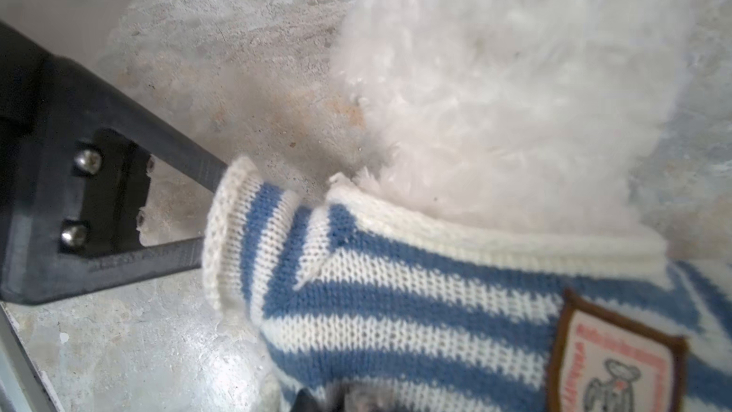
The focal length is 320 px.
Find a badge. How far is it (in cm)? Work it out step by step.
Position in the image: (617, 364)
Opposite edges: (547, 380), (683, 395)
Apparent size = sqrt((683 - 547)**2 + (395 - 380)**2) = 137 px
Physical size ~ 3.1 cm
Distance from the camera = focal length * physical size / apparent size = 320 * 3.1 / 137 = 7.2 cm
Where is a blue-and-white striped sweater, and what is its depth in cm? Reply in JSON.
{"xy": [379, 294], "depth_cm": 8.1}
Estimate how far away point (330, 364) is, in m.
0.081
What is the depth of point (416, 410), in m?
0.078
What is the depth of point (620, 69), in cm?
7.6
